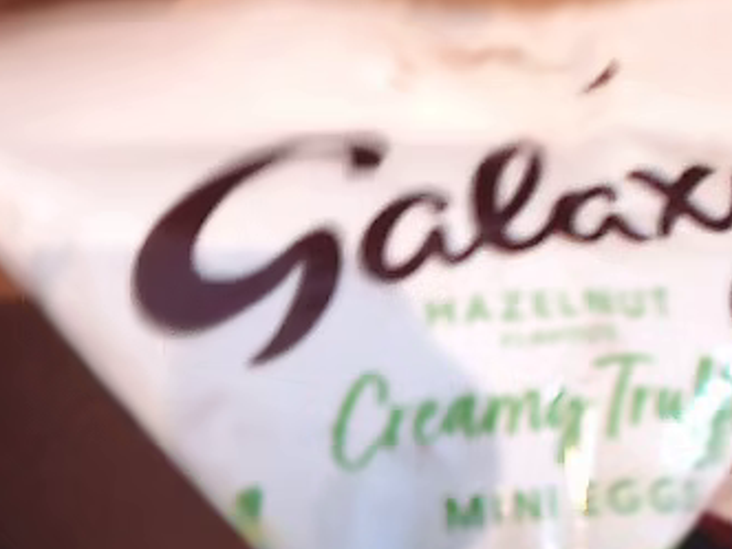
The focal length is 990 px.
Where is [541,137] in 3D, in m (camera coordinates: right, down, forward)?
(0.018, -0.014, 0.102)

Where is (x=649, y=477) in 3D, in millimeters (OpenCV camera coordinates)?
(25, 18, 88)

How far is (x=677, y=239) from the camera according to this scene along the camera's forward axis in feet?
0.311

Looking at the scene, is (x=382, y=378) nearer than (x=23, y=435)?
Yes

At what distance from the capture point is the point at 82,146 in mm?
98

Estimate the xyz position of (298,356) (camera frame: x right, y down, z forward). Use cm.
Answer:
(-0.6, 0.7, 9.0)

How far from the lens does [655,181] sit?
3.85 inches

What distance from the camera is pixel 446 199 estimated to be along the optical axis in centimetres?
9.7

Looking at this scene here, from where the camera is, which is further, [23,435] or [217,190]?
[23,435]

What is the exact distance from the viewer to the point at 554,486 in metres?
0.087

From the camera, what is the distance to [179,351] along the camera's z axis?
3.53 inches

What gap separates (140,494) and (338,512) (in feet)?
0.286

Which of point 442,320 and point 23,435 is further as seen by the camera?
point 23,435

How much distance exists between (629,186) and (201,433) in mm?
47

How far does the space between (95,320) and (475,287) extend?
34mm

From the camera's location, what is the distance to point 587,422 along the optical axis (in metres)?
0.088

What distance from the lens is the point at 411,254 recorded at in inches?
3.68

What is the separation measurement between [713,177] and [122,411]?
0.345ft

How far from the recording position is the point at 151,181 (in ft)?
0.315

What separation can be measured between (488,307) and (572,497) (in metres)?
0.019
